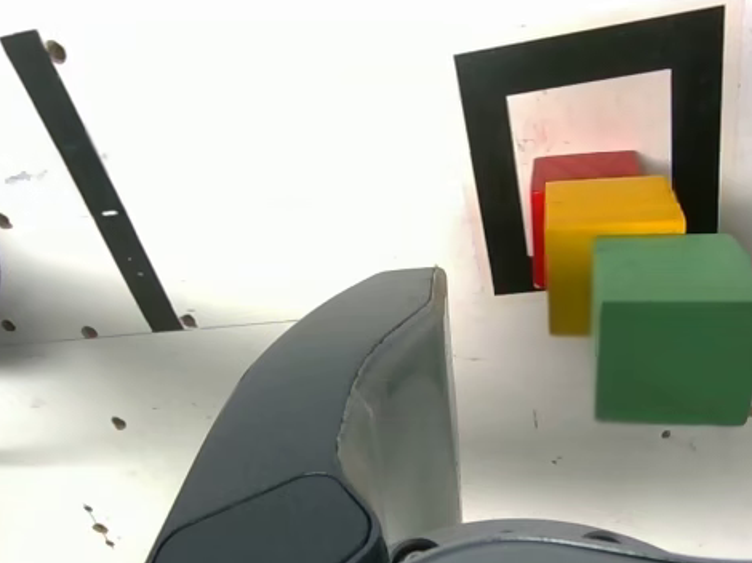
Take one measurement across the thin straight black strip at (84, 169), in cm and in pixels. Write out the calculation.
Actual size ≈ 14.9 cm
Opposite edges: (17, 33), (163, 330)
Size in the image = √((163 - 17)² + (330 - 33)²) = 331 px
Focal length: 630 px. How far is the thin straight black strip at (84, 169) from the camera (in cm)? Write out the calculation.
Depth = focal length × actual size / size in the image = 630 × 14.9 / 331 = 28.4 cm
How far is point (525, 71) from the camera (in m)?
0.238
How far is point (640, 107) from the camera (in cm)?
23.9
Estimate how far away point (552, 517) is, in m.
0.367
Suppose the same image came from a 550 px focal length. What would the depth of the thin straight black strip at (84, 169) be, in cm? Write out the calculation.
Depth = focal length × actual size / size in the image = 550 × 14.9 / 331 = 24.8 cm
